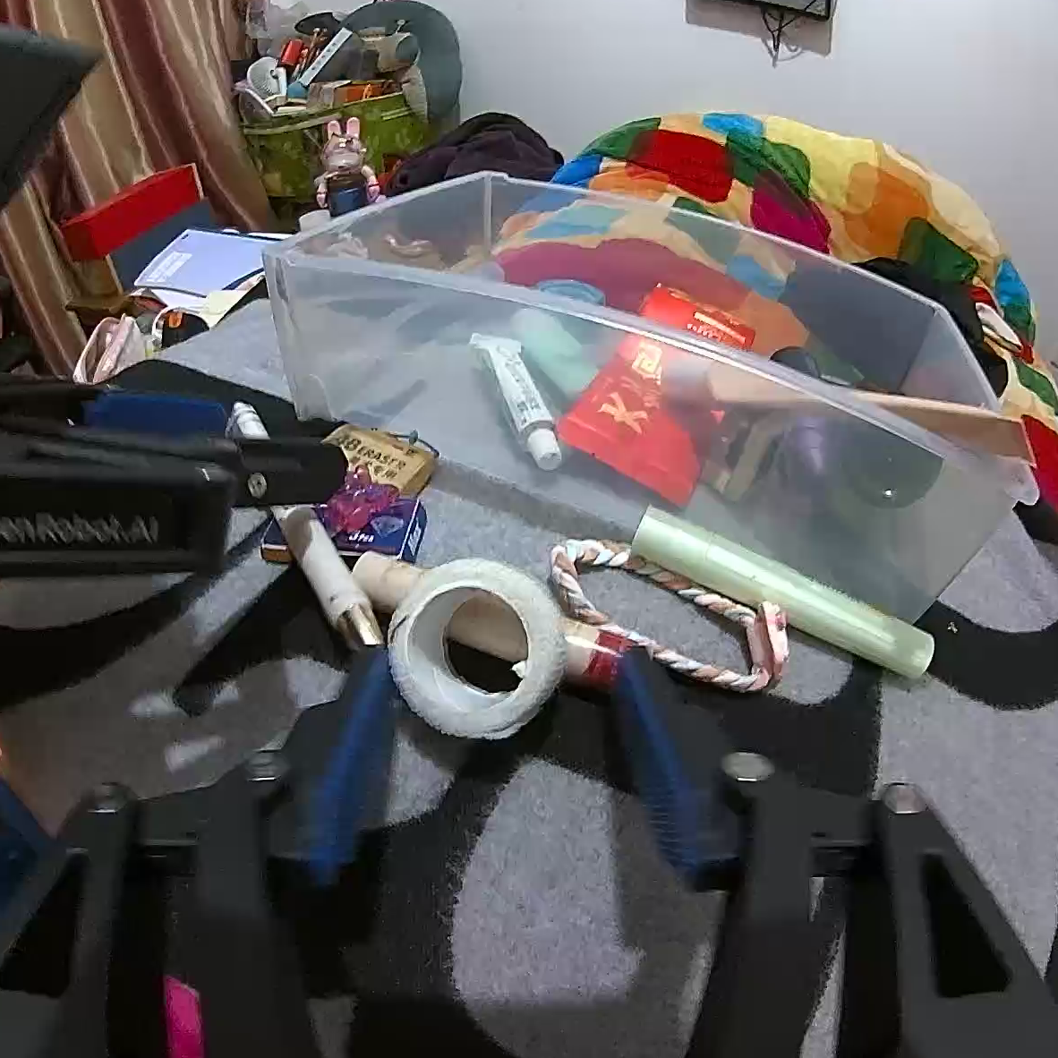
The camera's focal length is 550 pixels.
Estimate the true distance between the white tape roll near [457, 707] and the light green tube near [671, 541]. Answer in a sentence. Answer: The distance from the white tape roll near [457, 707] to the light green tube near [671, 541] is 8.1 cm.
Does the width of the white tape roll near [457, 707] exceed 1.5 cm? Answer: yes
Depth estimate for the white tape roll near [457, 707], please. Answer in a sentence. Answer: The white tape roll near [457, 707] lies at roughly 11.2 cm from the camera.
What's the camera's distance to the light green tube near [671, 541]? Answer in a sentence. Answer: From the viewpoint of this photo, the light green tube near [671, 541] is 15.6 cm away.
